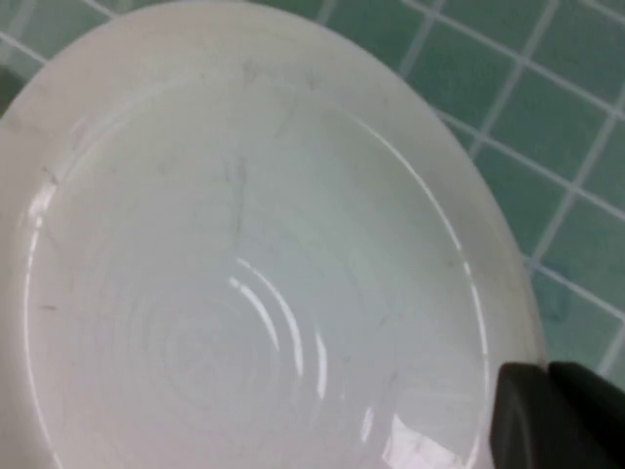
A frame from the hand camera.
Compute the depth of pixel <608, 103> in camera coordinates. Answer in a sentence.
I'd estimate 297 mm.
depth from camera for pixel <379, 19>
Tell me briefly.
About 314 mm.
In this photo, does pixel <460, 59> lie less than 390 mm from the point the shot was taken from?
yes
